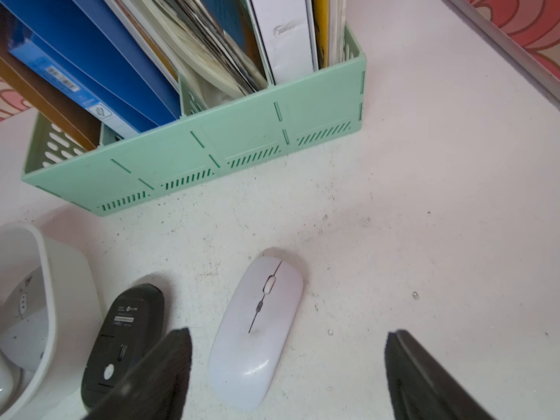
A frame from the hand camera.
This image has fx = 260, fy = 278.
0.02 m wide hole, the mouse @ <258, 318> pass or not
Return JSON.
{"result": false}

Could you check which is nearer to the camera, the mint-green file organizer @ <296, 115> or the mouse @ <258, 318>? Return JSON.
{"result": "mouse"}

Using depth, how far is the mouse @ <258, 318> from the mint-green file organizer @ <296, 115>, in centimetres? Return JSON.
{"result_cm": 17.5}

